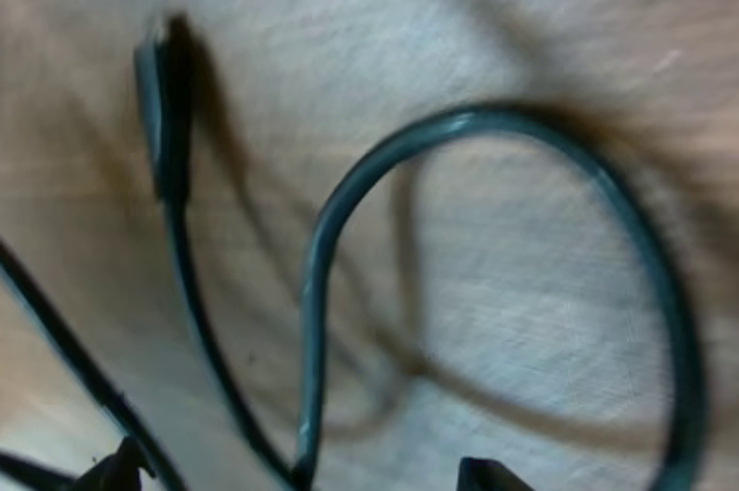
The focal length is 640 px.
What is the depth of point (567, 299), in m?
0.110
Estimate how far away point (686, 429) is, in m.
0.103
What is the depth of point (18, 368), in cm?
39.6
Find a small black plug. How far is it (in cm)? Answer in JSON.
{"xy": [166, 52], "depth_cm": 15.4}
